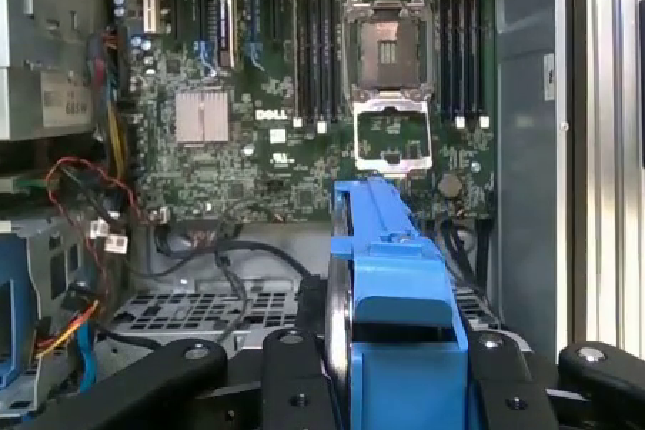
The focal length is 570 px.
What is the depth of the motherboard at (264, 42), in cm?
49.3
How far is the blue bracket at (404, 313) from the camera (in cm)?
10.4
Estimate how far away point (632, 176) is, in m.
0.523
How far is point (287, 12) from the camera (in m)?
0.486
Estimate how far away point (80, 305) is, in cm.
36.0
